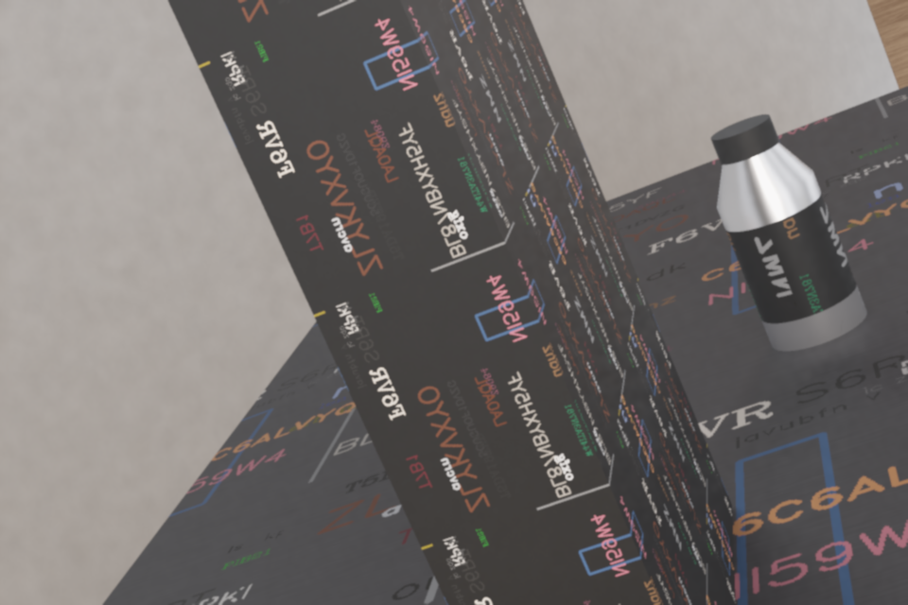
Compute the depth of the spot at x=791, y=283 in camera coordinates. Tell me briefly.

796 millimeters.

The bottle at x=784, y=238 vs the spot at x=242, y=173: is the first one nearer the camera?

Yes

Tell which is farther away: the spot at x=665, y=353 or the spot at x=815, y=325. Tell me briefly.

The spot at x=815, y=325, it's more distant.

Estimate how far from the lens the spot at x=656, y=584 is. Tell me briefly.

Close to 465 millimeters.

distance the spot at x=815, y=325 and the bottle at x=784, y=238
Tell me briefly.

They're about 46 millimeters apart.

